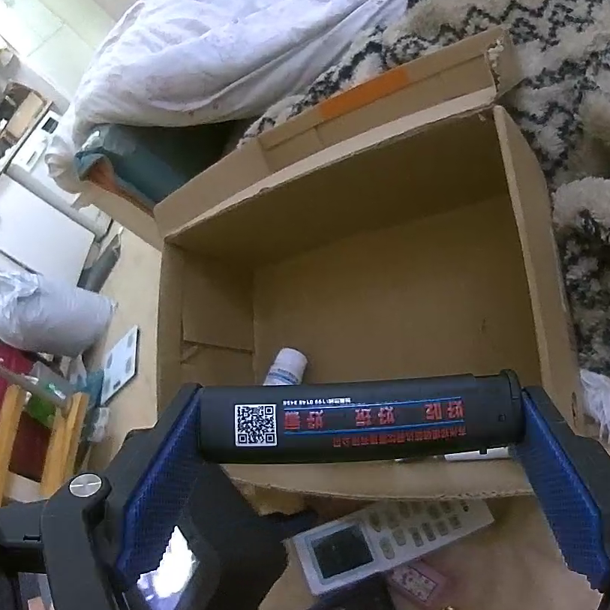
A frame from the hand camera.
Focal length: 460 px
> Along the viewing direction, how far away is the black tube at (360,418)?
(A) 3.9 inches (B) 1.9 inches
A
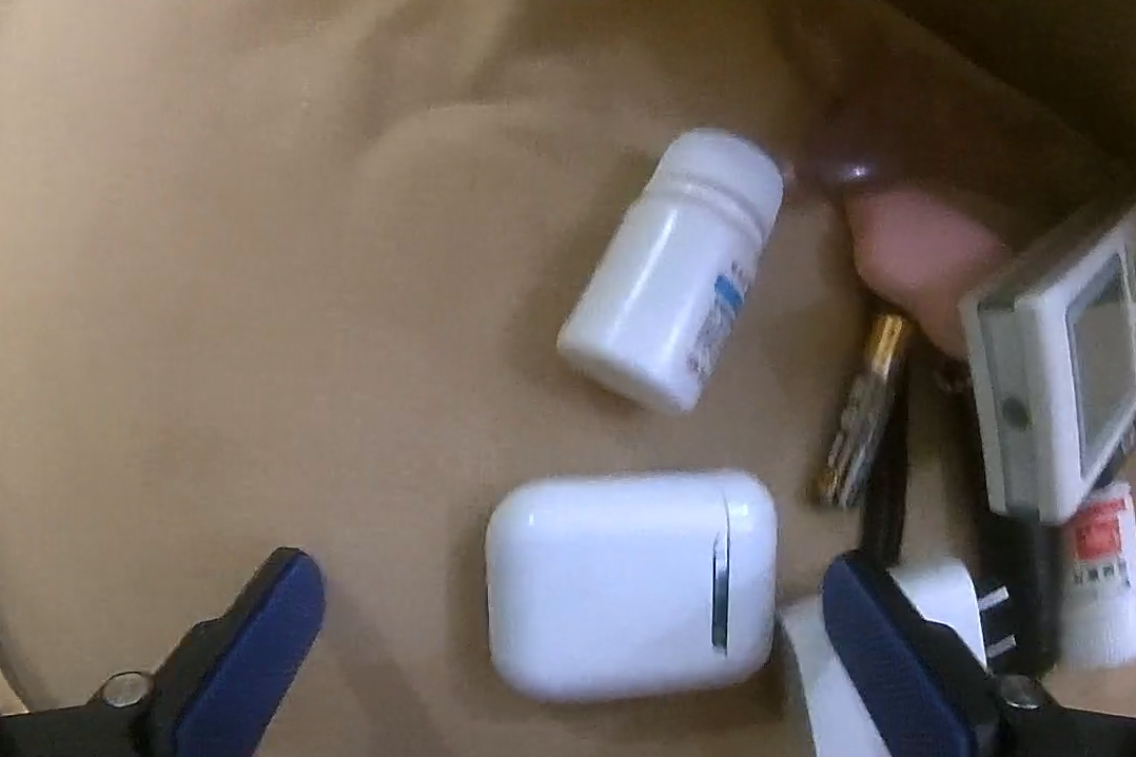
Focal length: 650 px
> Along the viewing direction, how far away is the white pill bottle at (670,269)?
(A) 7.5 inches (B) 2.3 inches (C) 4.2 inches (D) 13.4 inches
C
